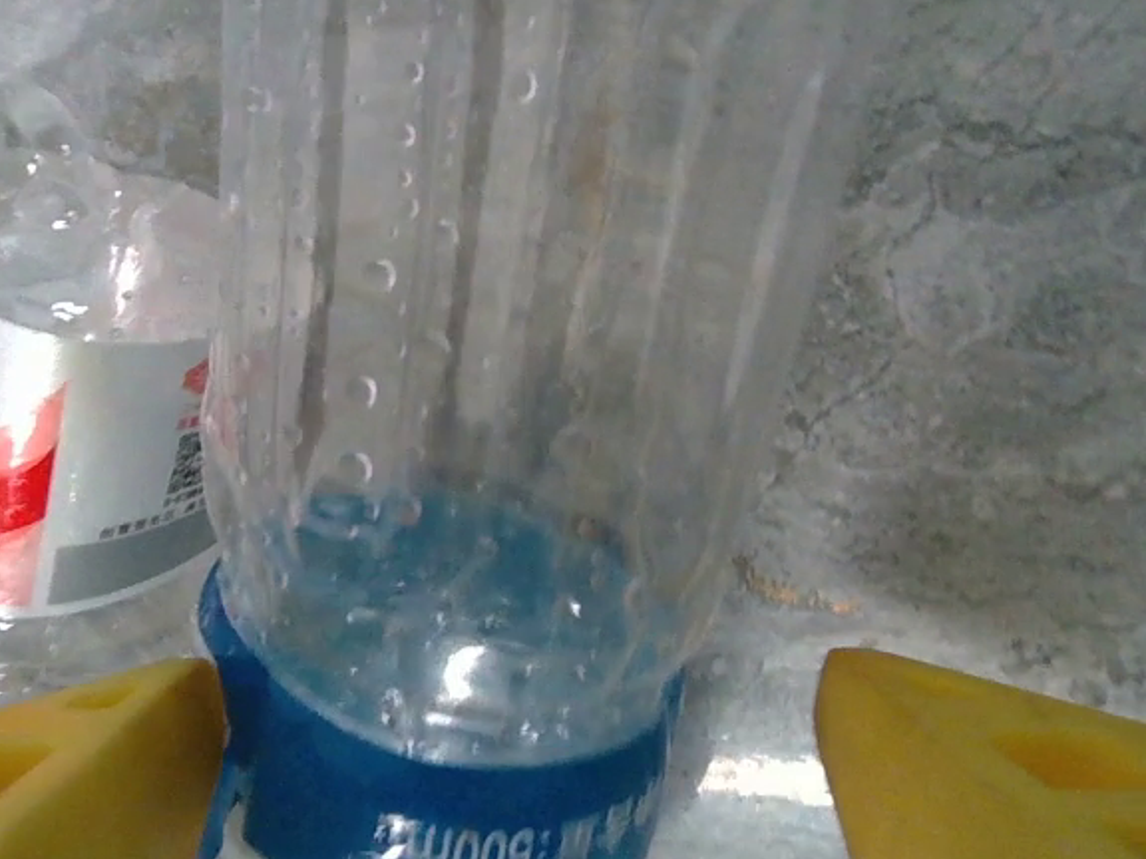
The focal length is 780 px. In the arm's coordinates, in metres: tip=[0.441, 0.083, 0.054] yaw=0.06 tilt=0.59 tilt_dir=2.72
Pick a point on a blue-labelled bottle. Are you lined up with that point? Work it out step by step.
Blue-labelled bottle: pixel (470, 517)
Where the gripper would land: (520, 692)
Gap right in the picture ≈ -0.003 m
Gap up in the picture ≈ 0.023 m
Picture right, in the arm's axes = (cos(yaw), sin(yaw)) = (cos(0.06), sin(0.06)) = (0.998, 0.060)
Picture up, in the arm's axes = (-sin(yaw), cos(yaw)) = (-0.060, 0.998)
Move = gap right * picture right + gap up * picture up = -0.003 * (0.998, 0.060) + 0.023 * (-0.060, 0.998) = (-0.004, 0.023) m
Goal = tip + move = (0.441, 0.083) + (-0.004, 0.023) = (0.437, 0.106) m
Distance to move = sqrt((-0.004)^2 + 0.023^2) = 0.023 m
Lined up (within 0.02 m)? 0.023 >= 0.02, so no
